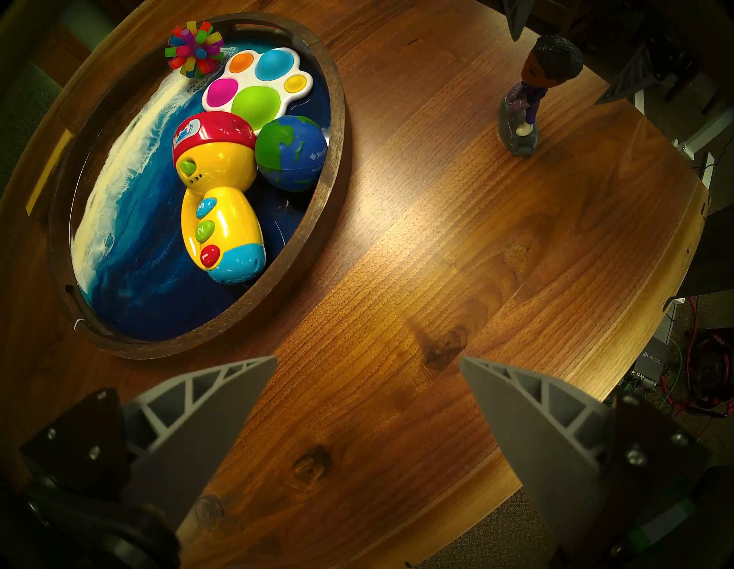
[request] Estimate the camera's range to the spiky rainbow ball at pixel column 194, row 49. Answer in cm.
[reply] Maybe 26.3 cm.
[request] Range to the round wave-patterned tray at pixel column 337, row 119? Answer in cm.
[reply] Maybe 23.7 cm.
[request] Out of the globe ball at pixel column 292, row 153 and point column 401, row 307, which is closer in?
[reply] The globe ball at pixel column 292, row 153 is in front.
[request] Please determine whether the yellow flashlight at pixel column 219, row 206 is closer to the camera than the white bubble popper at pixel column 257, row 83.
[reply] yes
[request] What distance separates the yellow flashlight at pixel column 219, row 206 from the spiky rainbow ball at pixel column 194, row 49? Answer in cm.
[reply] About 23.3 cm apart.
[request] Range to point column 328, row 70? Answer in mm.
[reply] 244 mm from the camera.
